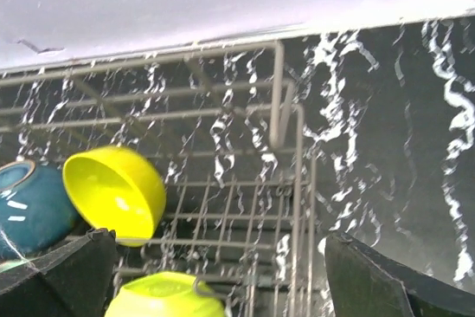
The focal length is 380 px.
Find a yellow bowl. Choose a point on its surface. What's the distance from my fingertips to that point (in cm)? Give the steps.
Where the fingertips would meet: at (216, 238), depth ~ 14.9 cm
Yellow bowl: at (127, 209), depth ~ 41.8 cm
Forward = object depth - fingertip depth = 41.8 - 14.9 = 26.9 cm
Right of the fingertips ~ -11.4 cm
Down from the fingertips ~ 0.0 cm
Straight-line distance = sqrt(forward**2 + right**2 + down**2) = sqrt(26.9**2 + (-11.4)**2 + 0.0**2) = 29.2 cm
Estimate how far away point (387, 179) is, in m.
0.409
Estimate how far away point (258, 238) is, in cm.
43.0
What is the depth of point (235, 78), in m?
0.513
